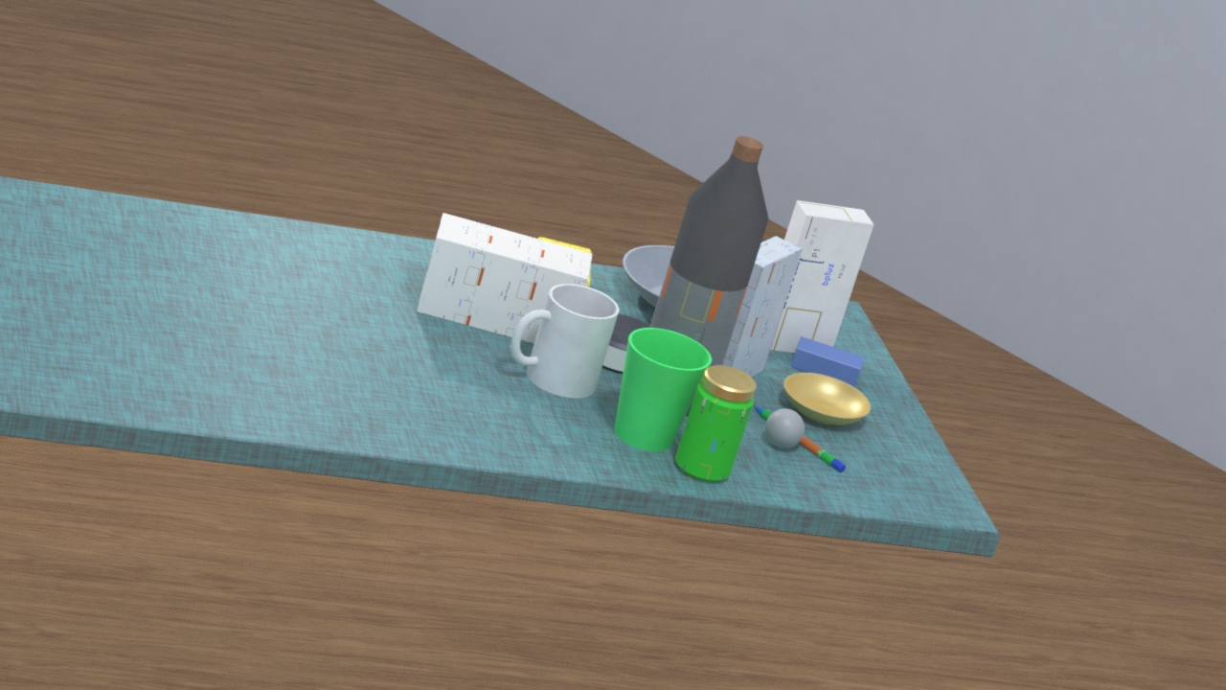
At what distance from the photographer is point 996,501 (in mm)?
5633

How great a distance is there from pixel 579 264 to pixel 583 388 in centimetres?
16.0

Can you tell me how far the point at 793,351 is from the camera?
3.92m

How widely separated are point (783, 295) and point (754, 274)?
90 mm

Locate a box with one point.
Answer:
(495, 276)

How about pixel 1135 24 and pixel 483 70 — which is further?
pixel 483 70

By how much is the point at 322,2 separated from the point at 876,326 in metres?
1.43

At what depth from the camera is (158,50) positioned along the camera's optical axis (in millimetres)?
6387

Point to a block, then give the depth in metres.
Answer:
(827,360), 3.876 metres

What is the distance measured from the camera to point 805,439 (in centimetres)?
370.8

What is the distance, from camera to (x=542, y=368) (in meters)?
3.66

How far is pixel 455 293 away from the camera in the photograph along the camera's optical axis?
3741 mm

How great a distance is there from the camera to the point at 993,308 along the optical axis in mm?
6200

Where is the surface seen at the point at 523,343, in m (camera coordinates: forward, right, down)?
(3.754, -0.099, -0.002)

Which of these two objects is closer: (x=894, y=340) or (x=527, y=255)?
(x=527, y=255)

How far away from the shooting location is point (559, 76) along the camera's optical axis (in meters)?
6.68

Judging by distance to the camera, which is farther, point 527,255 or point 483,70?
point 483,70

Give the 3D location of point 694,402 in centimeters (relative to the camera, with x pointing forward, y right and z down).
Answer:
(355.4, 8.5, 6.0)

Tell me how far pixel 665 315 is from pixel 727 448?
7.39 inches
